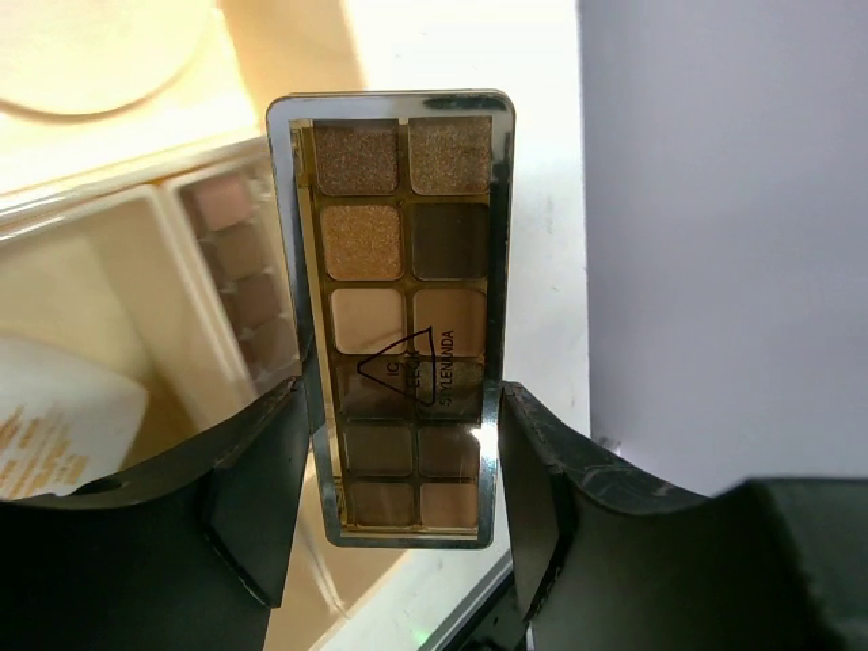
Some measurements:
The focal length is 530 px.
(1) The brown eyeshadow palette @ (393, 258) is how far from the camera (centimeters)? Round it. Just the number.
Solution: 13
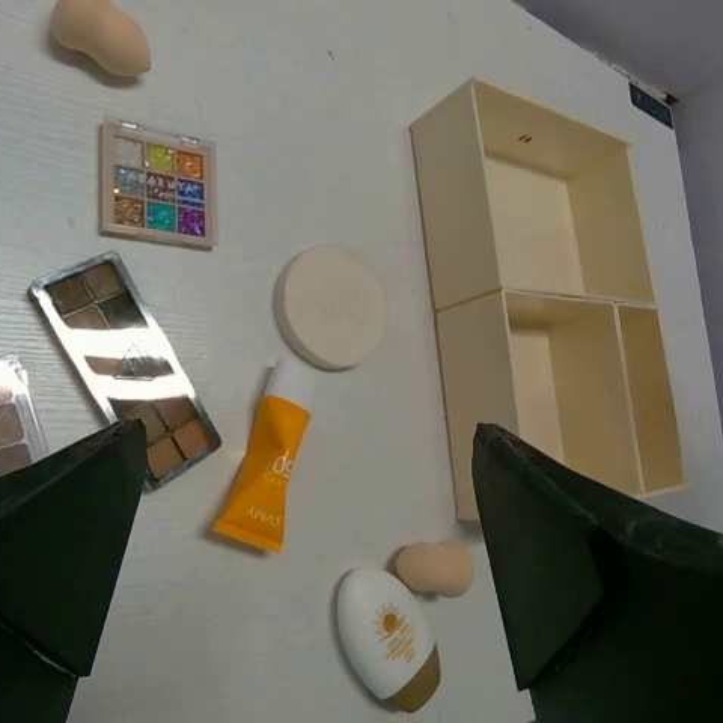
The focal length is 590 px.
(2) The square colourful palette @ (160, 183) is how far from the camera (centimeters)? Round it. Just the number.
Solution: 36
